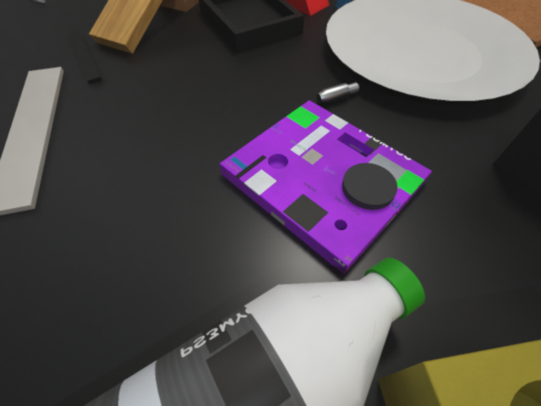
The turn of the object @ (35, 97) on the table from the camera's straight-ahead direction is 14 degrees.
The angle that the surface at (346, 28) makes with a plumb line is 73 degrees.
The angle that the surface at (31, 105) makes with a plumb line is 90 degrees.
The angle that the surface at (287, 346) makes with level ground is 3 degrees.
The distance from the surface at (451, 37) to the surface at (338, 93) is 8 in.
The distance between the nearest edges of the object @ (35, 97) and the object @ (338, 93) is 10 in.
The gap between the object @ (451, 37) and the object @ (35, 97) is 11 in.
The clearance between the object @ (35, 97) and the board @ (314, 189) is 6 in.
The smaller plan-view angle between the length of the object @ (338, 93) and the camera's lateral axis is 25 degrees.
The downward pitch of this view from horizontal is 55 degrees.
